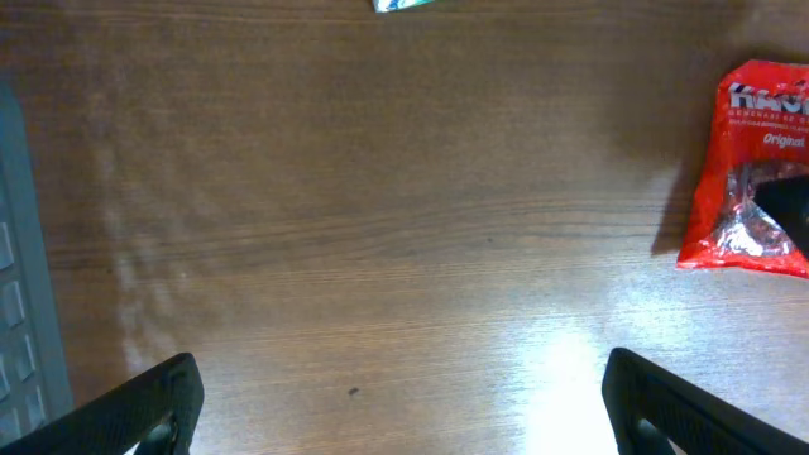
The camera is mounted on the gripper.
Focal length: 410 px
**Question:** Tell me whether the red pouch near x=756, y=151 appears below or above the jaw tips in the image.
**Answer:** Above

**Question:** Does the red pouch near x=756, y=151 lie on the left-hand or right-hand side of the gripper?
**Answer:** Right

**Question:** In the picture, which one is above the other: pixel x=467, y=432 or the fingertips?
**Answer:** The fingertips

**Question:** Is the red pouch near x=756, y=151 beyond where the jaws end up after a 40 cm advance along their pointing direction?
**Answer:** No

